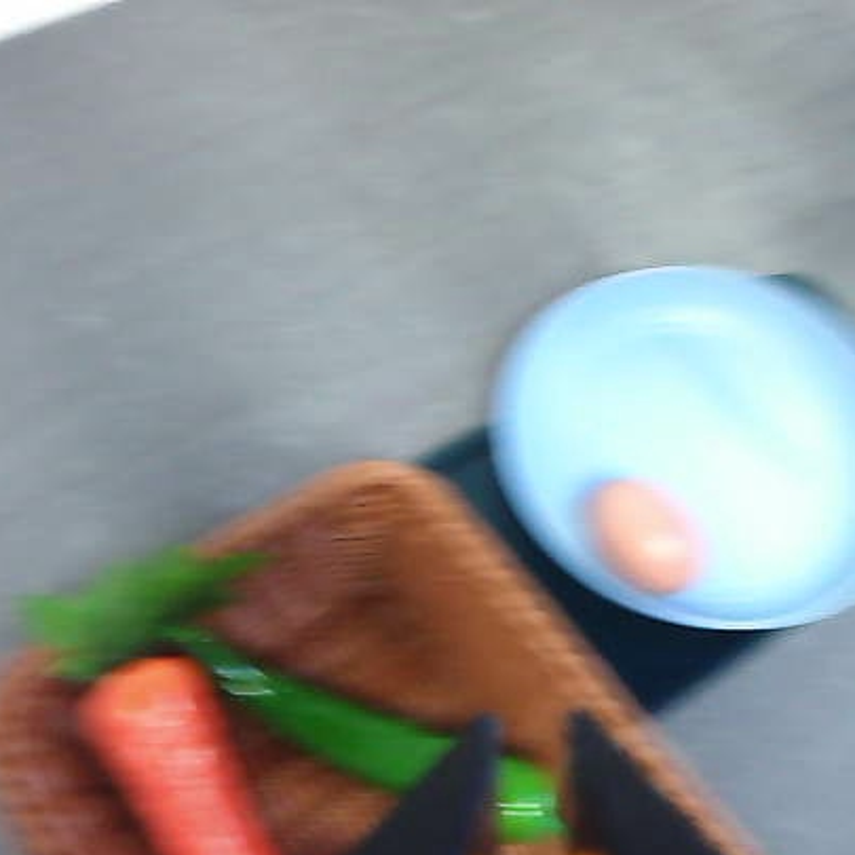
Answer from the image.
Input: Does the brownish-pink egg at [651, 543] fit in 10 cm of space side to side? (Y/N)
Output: Y
